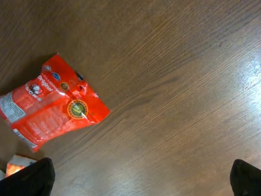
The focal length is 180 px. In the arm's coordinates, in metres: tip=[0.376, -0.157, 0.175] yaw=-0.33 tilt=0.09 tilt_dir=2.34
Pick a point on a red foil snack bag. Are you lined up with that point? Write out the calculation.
Red foil snack bag: pixel (50, 102)
Where the gripper would land: (153, 77)
Gap right in the picture ≈ -0.139 m
Gap up in the picture ≈ -0.029 m
Picture right, in the arm's axes = (cos(yaw), sin(yaw)) = (cos(-0.33), sin(-0.33)) = (0.946, -0.324)
Picture up, in the arm's axes = (-sin(yaw), cos(yaw)) = (0.324, 0.946)
Move = gap right × picture right + gap up × picture up = -0.139 × (0.946, -0.324) + (-0.029) × (0.324, 0.946) = (-0.141, 0.018) m
New position = tip + move = (0.376, -0.157) + (-0.141, 0.018) = (0.235, -0.139) m
Distance to move = √((-0.141)² + 0.018²) = 0.142 m
Lined up (within 0.02 m)? 0.142 ≥ 0.02, so no
